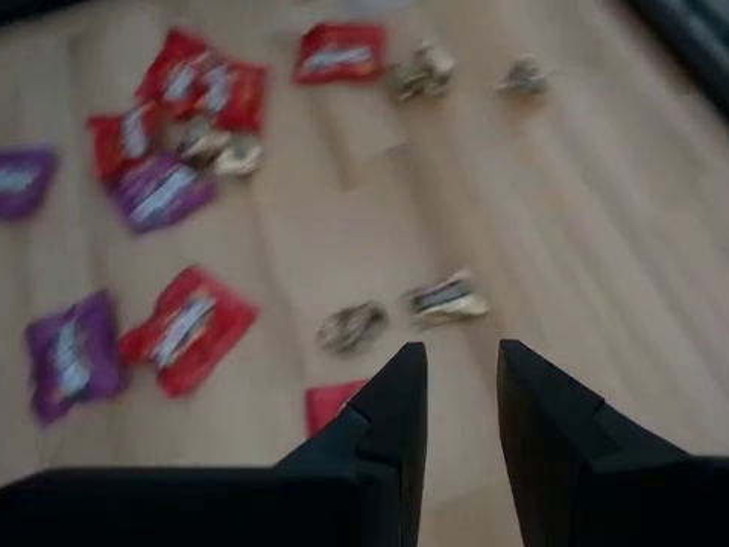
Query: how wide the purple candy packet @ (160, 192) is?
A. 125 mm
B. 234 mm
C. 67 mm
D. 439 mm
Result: C
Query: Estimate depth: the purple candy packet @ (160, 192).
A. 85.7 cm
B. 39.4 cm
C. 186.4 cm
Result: B
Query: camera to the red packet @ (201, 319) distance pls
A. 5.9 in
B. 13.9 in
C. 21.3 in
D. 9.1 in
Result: B
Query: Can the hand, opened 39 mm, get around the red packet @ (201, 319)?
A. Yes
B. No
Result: B
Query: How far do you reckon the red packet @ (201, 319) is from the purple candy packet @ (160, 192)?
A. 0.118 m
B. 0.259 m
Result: A
